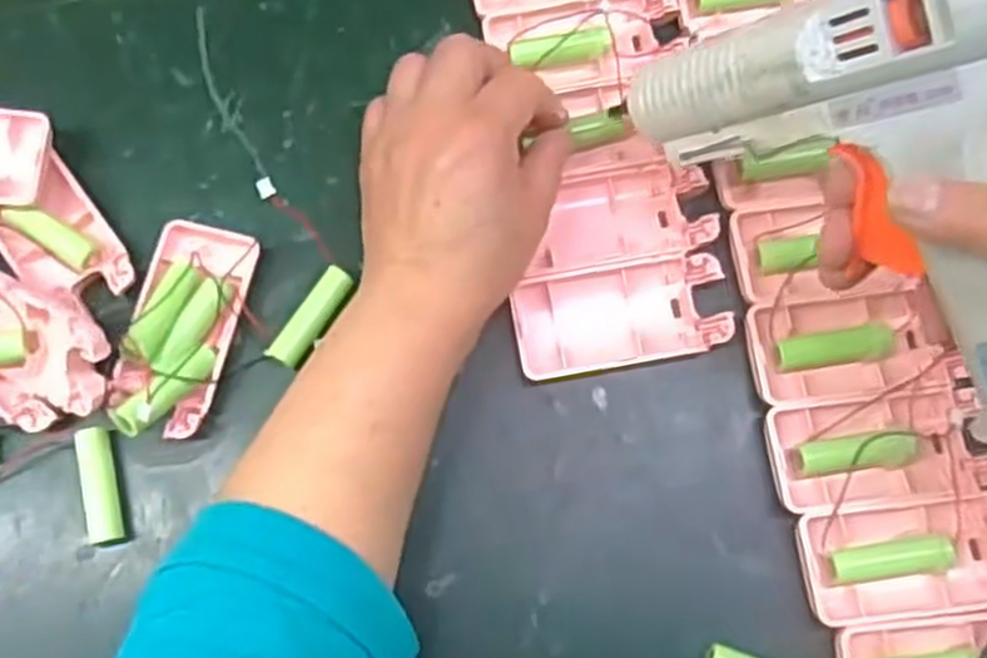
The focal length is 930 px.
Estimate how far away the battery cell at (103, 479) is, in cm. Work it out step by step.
Endpoints: (90, 426), (110, 546)
Actual span ≈ 5.2 cm
Span in pixels = √((110 - 90)² + (546 - 426)²) = 122 px
Depth = focal length × actual span / span in pixels = 930 × 5.2 / 122 = 39.6 cm
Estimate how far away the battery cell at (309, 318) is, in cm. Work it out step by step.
Endpoints: (347, 271), (278, 364)
Actual span ≈ 5.2 cm
Span in pixels = √((347 - 278)² + (364 - 271)²) = 116 px
Depth = focal length × actual span / span in pixels = 930 × 5.2 / 116 = 41.7 cm
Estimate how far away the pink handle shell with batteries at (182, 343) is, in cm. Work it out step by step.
Endpoints: (208, 225), (135, 435)
Actual span ≈ 9.8 cm
Span in pixels = √((208 - 135)² + (435 - 225)²) = 222 px
Depth = focal length × actual span / span in pixels = 930 × 9.8 / 222 = 41.1 cm
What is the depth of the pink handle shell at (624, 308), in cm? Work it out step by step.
Endpoints: (517, 352), (734, 314)
Actual span ≈ 9.8 cm
Span in pixels = √((734 - 517)² + (352 - 314)²) = 220 px
Depth = focal length × actual span / span in pixels = 930 × 9.8 / 220 = 41.4 cm
